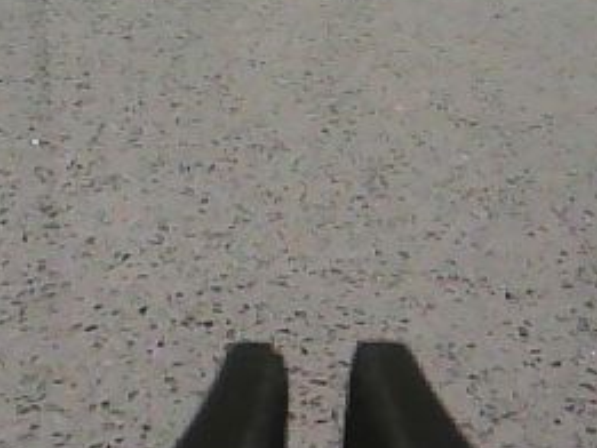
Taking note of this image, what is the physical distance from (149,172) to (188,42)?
9.5 centimetres

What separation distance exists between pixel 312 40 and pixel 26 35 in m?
0.101

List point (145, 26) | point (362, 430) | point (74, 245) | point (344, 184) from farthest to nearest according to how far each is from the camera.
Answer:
1. point (145, 26)
2. point (344, 184)
3. point (74, 245)
4. point (362, 430)

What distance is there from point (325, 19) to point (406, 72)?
5.2cm

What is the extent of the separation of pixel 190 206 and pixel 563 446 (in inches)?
4.61

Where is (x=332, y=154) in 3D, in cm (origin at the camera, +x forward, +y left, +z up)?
(33.3, -1.0, 2.1)

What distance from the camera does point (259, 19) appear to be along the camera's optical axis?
0.420 m

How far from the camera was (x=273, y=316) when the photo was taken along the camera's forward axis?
264 mm

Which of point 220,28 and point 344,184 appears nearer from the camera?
point 344,184

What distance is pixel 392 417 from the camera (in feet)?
0.319

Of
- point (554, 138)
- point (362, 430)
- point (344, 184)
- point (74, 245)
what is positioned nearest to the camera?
point (362, 430)

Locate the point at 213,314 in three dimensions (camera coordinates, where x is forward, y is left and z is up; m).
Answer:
(0.263, 0.019, -0.020)

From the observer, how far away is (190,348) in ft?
0.827

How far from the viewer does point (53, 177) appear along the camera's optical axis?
31.0 cm

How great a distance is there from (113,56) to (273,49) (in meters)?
0.057

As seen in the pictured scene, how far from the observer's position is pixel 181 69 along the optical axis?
37.7 centimetres

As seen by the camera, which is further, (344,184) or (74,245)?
(344,184)

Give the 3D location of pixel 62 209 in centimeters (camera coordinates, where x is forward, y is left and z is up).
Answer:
(29.7, 6.1, 0.4)

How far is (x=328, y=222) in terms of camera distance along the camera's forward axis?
11.81 inches

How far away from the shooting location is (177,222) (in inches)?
11.59

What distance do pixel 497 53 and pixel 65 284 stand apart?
20.6cm

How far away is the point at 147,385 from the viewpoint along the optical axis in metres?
0.241
